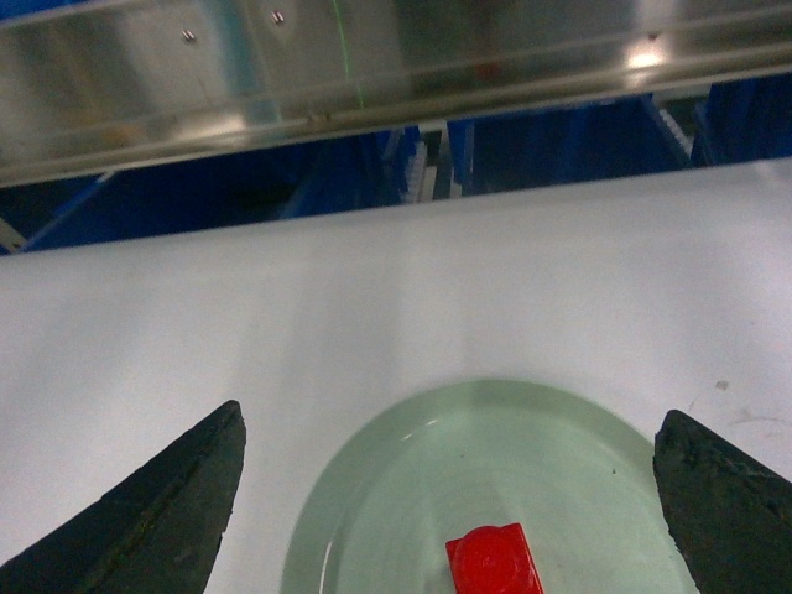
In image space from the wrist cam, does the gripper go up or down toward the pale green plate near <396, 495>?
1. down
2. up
1.

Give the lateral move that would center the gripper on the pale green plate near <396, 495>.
0.6 inches to the left

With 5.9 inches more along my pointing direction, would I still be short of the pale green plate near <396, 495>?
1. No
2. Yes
1.

